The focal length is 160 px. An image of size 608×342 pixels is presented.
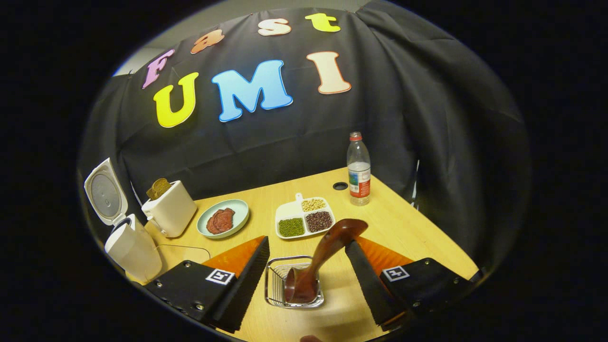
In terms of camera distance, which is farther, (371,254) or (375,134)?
(375,134)

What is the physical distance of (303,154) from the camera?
726mm

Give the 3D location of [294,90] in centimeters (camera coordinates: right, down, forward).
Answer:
(-5.0, -43.2, 61.2)

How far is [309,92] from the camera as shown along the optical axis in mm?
623

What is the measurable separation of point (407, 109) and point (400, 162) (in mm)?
292

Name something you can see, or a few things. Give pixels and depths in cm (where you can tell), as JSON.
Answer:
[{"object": "water bottle", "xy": [358, 168]}, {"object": "wooden spoon", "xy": [327, 249]}, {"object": "wooden table", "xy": [403, 228], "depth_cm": 28.4}, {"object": "open cooker", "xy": [128, 237]}, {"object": "white toaster", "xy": [170, 209]}, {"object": "wire chopstick holder", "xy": [278, 285]}]

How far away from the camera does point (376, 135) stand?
679mm

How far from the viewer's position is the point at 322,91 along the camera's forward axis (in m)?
0.626

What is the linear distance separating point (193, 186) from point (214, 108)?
0.491 m

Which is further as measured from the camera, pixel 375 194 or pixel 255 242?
pixel 375 194

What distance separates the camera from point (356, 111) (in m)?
0.674

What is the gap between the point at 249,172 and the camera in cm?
71.6

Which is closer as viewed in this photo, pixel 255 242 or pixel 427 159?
pixel 255 242

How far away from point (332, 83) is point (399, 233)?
73.2cm

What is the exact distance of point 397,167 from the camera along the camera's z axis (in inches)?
25.78

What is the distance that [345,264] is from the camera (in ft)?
0.793

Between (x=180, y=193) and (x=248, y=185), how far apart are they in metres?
0.353

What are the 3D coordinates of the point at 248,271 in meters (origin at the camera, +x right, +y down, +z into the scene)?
(-0.038, 0.074, 0.077)
